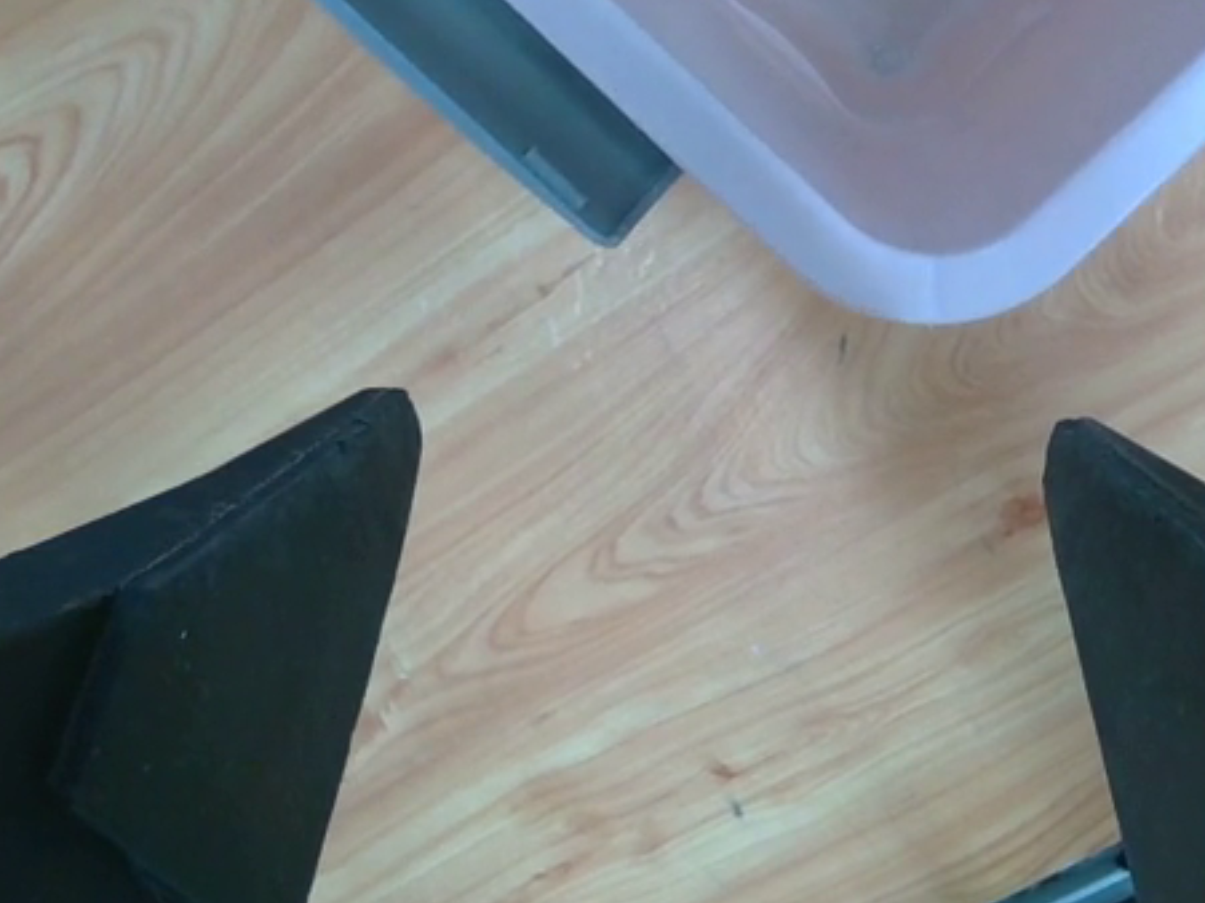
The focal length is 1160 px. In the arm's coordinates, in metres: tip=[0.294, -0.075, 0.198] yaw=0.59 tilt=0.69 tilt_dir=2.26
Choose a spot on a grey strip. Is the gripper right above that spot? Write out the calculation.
Grey strip: at (436, 4)
Spot straight below the gripper: (792, 225)
Offset right in the image: about -0.057 m
Offset up in the image: about 0.055 m
Image right, in the arm's axes = (cos(yaw), sin(yaw)) = (cos(0.59), sin(0.59)) = (0.831, 0.556)
Image up, in the arm's axes = (-sin(yaw), cos(yaw)) = (-0.556, 0.831)
Move = offset right * image right + offset up * image up = -0.057 * (0.831, 0.556) + 0.055 * (-0.556, 0.831) = (-0.078, 0.014) m
Goal = tip + move = (0.294, -0.075) + (-0.078, 0.014) = (0.216, -0.061) m
Length of the move = sqrt((-0.078)^2 + 0.014^2) = 0.079 m
Lined up (within 0.02 m)? 0.079 >= 0.02, so no
